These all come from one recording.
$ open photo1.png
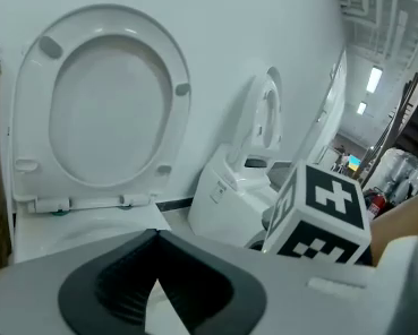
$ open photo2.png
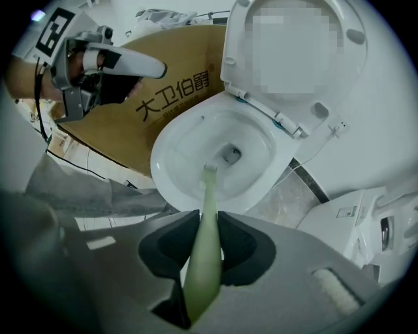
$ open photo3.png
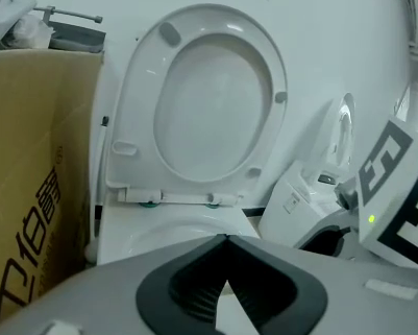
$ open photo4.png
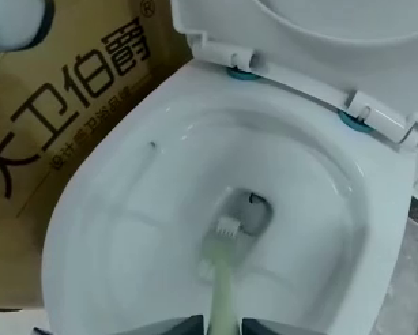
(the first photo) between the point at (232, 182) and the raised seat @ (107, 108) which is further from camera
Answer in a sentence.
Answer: Between the raised seat @ (107, 108) and the point at (232, 182), the one that lies farther from the camera is the point at (232, 182).
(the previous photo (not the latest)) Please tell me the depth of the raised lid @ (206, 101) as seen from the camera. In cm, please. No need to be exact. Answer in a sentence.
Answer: From the look of it, the raised lid @ (206, 101) is 28 cm from the camera.
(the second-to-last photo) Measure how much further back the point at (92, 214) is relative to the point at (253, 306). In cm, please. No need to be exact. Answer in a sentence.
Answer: Along the optical axis, the point at (92, 214) is offset behind the point at (253, 306) by 41 cm.
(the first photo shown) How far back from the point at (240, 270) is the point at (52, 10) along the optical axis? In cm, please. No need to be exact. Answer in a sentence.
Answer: The difference in camera distance, the point at (52, 10) minus the point at (240, 270), is 12 cm.
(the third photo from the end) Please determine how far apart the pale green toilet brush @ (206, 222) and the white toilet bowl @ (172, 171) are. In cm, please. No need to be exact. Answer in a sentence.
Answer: As the crow flies, the pale green toilet brush @ (206, 222) to the white toilet bowl @ (172, 171) is 21 cm.
